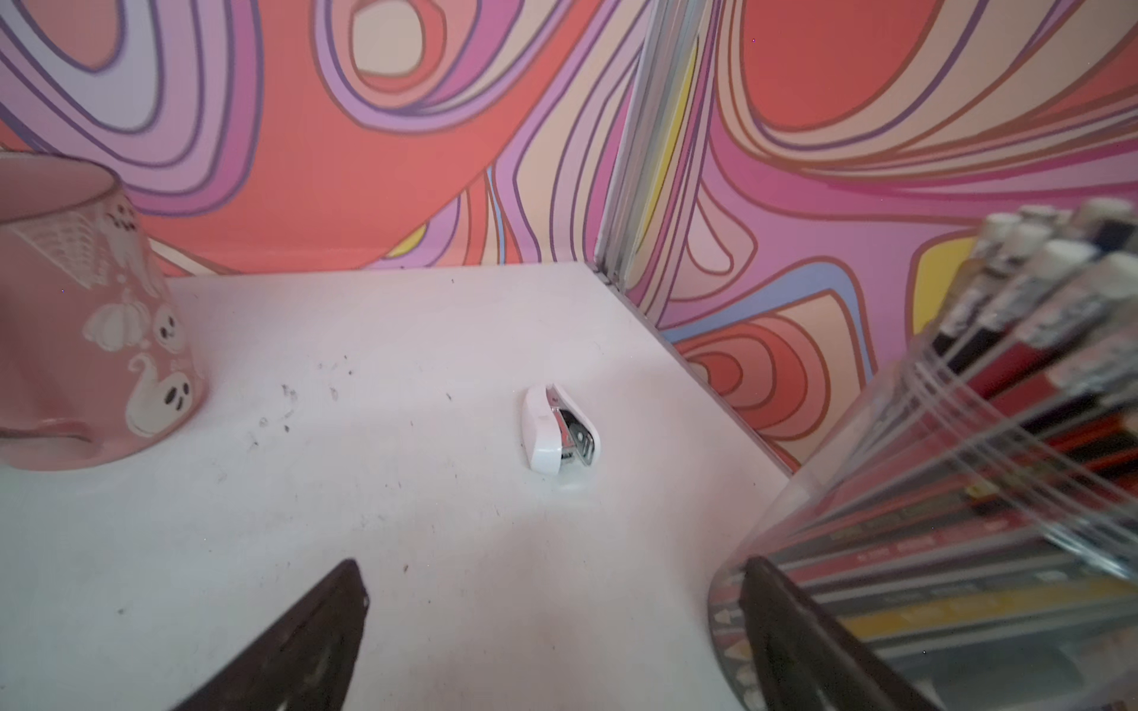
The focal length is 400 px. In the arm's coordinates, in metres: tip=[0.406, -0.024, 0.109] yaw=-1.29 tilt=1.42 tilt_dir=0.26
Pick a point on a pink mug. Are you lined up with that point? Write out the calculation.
Pink mug: at (101, 368)
Going straight down, the gripper lands: below the image
Error right in the image ≈ -0.193 m
Error up in the image ≈ 0.095 m
Image right, in the arm's axes = (cos(yaw), sin(yaw)) = (cos(-1.29), sin(-1.29)) = (0.277, -0.961)
Image up, in the arm's axes = (-sin(yaw), cos(yaw)) = (0.961, 0.277)
Move = error right · image right + error up · image up = -0.193 · (0.277, -0.961) + 0.095 · (0.961, 0.277) = (0.038, 0.212) m
New position = tip + move = (0.406, -0.024) + (0.038, 0.212) = (0.444, 0.188) m
Length of the move = √(0.038² + 0.212²) = 0.215 m
Lined up (within 0.02 m)? 0.215 ≥ 0.02, so no
